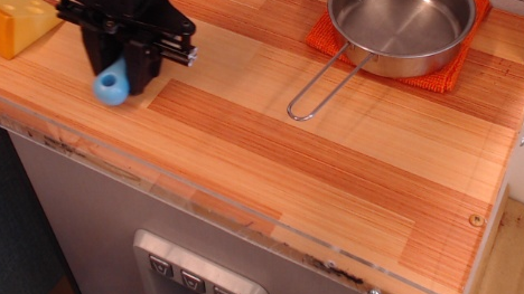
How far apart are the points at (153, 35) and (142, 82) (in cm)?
3.8
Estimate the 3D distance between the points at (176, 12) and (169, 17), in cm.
0.6
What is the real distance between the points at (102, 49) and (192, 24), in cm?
7.5
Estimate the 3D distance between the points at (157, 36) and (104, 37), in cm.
4.2
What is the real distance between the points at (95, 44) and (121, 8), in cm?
4.2
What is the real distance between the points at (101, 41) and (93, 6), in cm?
3.2
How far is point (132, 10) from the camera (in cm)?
42.0
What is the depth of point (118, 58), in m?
0.48
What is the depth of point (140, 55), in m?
0.43
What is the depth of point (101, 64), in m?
0.46
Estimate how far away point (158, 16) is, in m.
0.42
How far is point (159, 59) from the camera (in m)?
0.47
